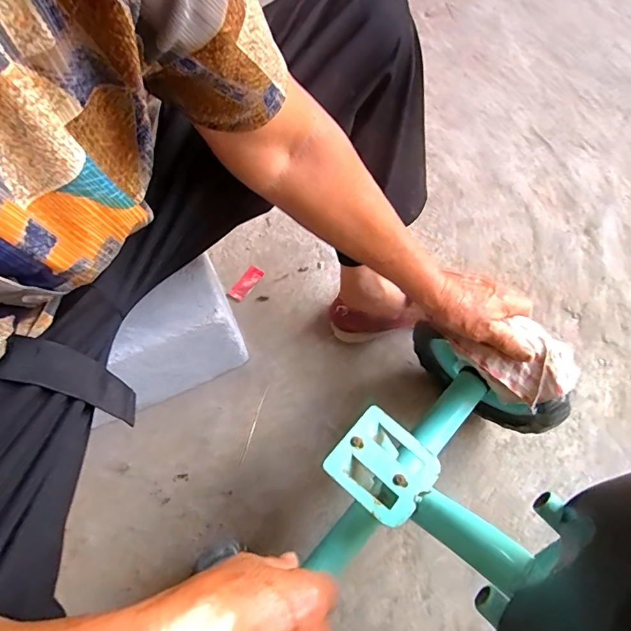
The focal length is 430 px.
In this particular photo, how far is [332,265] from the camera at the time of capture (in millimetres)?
723

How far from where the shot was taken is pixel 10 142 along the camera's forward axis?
18.3 centimetres

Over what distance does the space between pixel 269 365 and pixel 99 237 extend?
425 mm

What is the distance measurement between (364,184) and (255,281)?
387 millimetres

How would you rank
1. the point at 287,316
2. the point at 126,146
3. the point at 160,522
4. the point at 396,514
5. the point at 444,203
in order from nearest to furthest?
the point at 126,146
the point at 396,514
the point at 160,522
the point at 287,316
the point at 444,203

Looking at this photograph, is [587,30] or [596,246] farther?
[587,30]

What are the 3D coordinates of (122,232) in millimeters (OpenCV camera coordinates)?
(-121, -52, 268)

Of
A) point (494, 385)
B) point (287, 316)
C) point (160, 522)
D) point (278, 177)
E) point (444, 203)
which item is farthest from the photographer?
point (444, 203)

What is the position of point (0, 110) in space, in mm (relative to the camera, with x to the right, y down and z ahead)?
(-125, -82, 170)

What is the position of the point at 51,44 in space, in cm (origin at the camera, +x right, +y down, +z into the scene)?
(-10.9, -11.2, 17.6)

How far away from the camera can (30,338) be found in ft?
0.985

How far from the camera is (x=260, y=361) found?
2.144 ft

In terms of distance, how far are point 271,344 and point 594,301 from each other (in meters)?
0.517

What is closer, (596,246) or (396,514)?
(396,514)

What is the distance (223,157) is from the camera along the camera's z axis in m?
0.317

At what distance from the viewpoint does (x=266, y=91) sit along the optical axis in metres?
0.261

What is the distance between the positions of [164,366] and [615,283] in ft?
2.294

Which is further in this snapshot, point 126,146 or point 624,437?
point 624,437

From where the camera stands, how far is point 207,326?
1.633ft

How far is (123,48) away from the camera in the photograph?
0.630 feet

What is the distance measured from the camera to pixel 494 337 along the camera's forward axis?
429 millimetres

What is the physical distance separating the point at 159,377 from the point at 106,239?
32.8 centimetres

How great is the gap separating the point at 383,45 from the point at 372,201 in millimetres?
132
